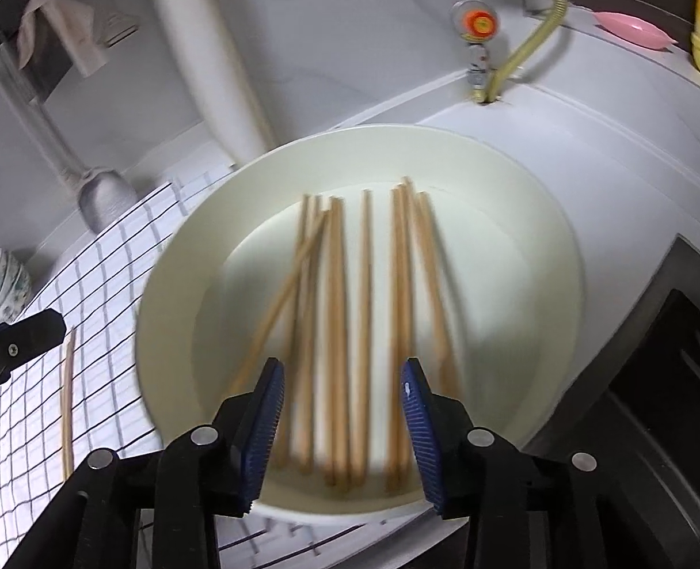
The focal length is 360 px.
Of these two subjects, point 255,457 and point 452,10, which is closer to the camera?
point 255,457

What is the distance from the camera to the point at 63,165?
15.96 inches

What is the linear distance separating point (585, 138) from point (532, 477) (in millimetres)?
422

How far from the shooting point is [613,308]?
0.730 ft

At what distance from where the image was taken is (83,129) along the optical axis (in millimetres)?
395

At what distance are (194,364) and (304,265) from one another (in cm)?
11.7

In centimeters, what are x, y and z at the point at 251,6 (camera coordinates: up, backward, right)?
(24.9, -23.5, -8.6)

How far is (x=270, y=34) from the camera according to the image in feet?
0.866

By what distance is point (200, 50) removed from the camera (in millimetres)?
263

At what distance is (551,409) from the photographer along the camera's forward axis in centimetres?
12.6

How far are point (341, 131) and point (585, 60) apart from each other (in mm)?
297

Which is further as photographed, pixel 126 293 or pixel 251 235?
pixel 126 293

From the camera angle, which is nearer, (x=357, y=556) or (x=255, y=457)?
(x=255, y=457)

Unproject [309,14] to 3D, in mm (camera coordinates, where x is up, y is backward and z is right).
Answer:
(262, -268, -38)

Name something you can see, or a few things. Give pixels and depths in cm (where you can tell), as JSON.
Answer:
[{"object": "basin", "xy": [558, 253], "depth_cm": 18.8}, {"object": "dark sink", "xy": [685, 443]}, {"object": "chopsticks", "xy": [364, 310], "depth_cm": 24.4}]

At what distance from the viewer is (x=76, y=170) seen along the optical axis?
42.6 cm

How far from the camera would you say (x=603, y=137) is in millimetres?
307

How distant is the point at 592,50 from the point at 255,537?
1.767 feet
